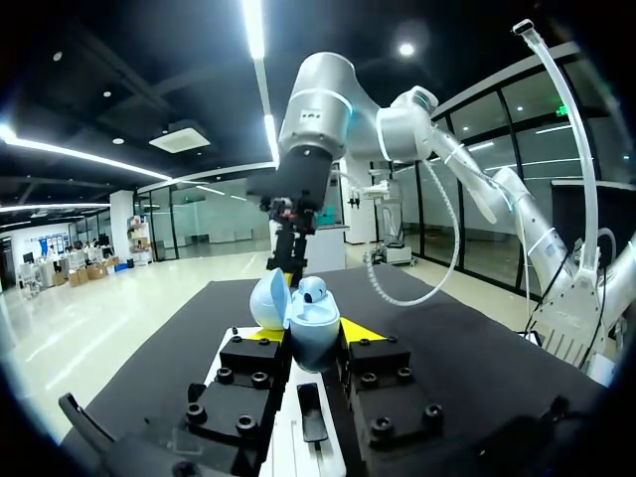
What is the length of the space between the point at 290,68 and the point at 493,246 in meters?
3.21

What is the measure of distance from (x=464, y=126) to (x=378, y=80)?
129.3cm

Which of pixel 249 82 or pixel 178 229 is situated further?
pixel 178 229

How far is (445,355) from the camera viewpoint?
0.759 ft

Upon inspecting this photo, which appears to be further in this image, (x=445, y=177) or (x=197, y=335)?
(x=445, y=177)

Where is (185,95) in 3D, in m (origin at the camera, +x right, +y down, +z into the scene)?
(-1.744, -1.880, 1.771)

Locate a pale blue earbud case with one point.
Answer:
(316, 322)

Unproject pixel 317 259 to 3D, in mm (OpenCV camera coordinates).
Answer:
(-43, 228, 2652)

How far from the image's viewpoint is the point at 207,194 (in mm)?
4663

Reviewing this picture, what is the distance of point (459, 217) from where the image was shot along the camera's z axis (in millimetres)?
2456

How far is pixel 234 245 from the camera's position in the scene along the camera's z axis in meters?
4.72

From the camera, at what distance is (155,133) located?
2.20 metres

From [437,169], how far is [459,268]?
154.8 cm

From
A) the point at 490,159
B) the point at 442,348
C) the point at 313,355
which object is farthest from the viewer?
the point at 490,159

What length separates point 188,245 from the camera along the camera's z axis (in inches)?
181.54

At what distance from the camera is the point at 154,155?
3.03 metres

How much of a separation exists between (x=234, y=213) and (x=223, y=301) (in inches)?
184.28

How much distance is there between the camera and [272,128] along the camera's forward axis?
299.6 centimetres
